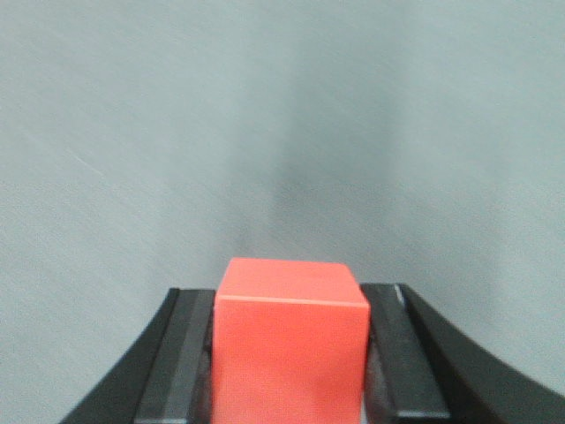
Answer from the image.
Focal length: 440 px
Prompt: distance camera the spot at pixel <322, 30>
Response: Depth: 0.251 m.

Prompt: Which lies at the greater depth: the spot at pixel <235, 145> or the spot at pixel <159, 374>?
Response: The spot at pixel <235, 145>, I'd say.

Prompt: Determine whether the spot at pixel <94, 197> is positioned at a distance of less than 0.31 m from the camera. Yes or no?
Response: yes

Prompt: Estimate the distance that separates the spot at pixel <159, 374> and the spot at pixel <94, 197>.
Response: About 0.171 m, straight-line.

